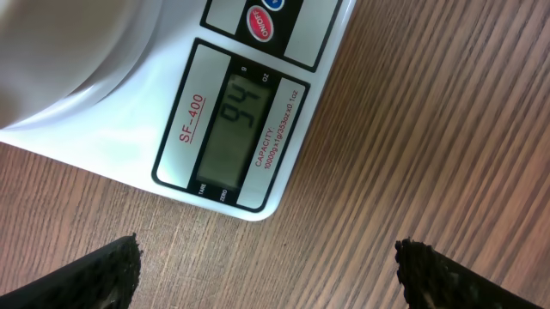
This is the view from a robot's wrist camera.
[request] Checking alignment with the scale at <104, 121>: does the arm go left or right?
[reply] left
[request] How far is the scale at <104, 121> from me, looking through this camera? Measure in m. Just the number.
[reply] 0.122
